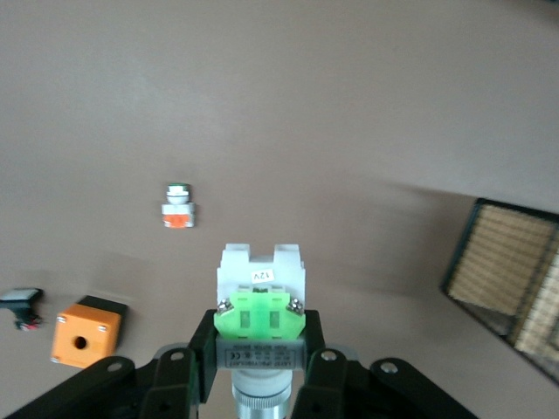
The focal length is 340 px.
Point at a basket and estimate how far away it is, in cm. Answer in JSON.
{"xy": [507, 262], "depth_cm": 43.1}
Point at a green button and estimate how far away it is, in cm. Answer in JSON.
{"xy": [260, 301], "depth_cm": 13.5}
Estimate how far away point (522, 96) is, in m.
0.485
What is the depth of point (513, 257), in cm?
42.3
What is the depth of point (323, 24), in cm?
46.6
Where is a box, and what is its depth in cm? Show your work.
Location: (85, 327)
Edge pixels: (80, 366), (95, 296)
Size in pixels = √((95 - 80)² + (366 - 296)²) = 72 px
Actual size ≈ 10.0 cm
Distance = focal length · actual size / size in pixels = 340 · 10.0 / 72 = 47.2 cm
